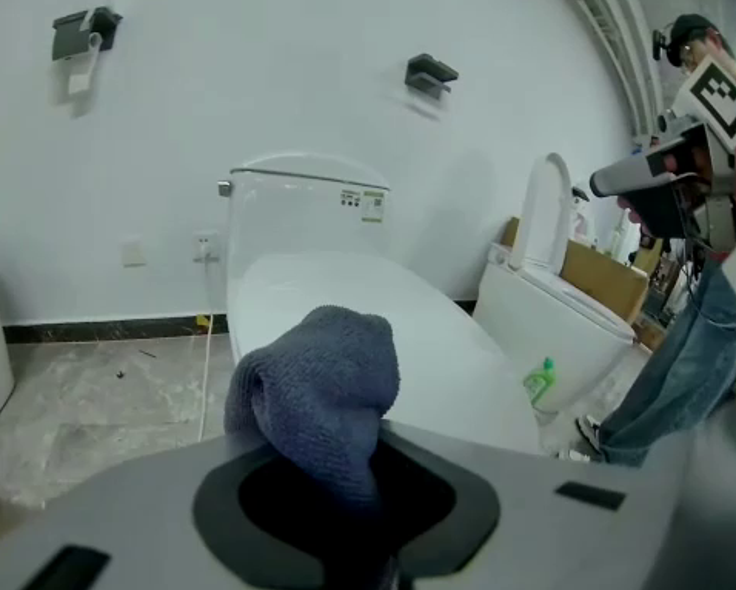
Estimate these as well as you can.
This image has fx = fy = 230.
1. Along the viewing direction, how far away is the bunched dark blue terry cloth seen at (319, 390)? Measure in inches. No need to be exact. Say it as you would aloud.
three inches
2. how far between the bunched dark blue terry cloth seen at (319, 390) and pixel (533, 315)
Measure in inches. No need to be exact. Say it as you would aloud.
forty inches
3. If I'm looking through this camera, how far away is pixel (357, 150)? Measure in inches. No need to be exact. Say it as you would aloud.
twenty-nine inches
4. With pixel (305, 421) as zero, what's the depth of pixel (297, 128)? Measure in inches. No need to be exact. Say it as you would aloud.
twenty-two inches
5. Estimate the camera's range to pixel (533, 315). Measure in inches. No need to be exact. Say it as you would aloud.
thirty-two inches
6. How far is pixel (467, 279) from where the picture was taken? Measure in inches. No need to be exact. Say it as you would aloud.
fifty-four inches
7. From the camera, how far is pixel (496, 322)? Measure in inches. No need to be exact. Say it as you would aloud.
thirty-nine inches
